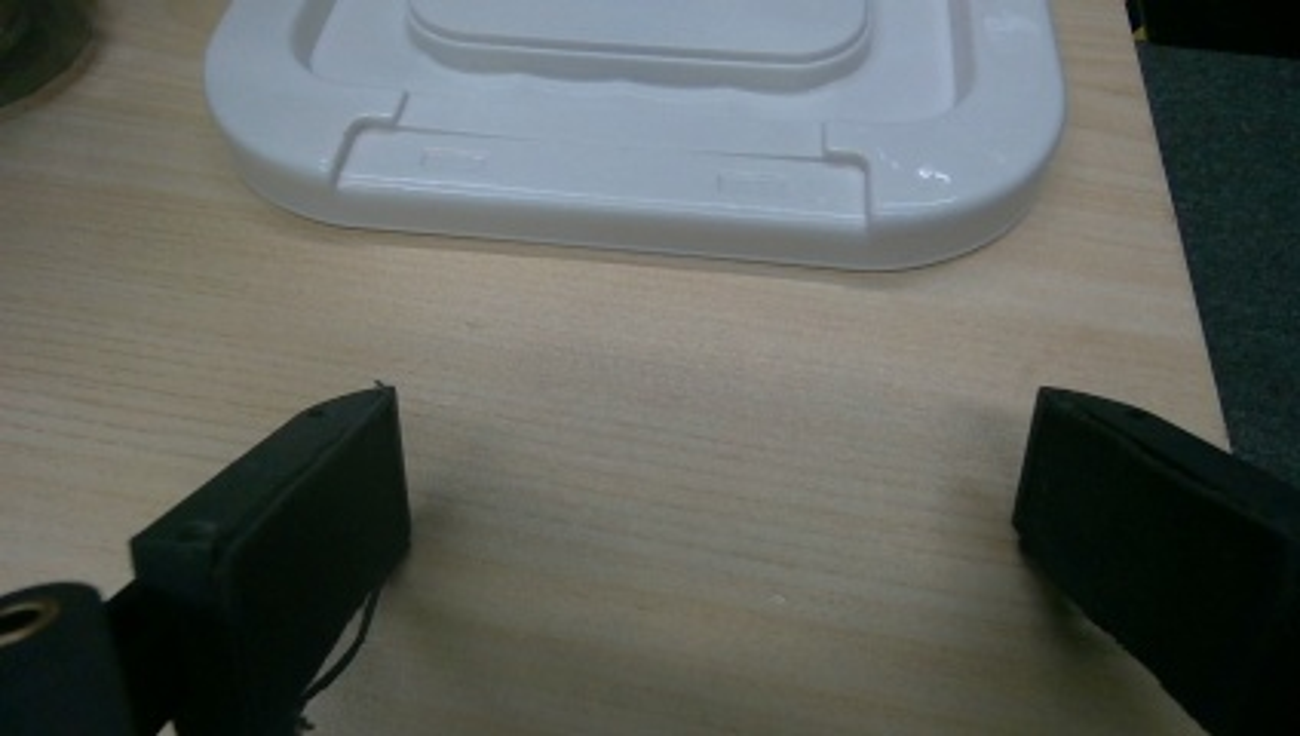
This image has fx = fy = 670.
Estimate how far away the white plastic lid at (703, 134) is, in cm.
12.1
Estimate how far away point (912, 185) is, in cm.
11.4
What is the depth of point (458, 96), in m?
0.130
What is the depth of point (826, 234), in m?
0.114
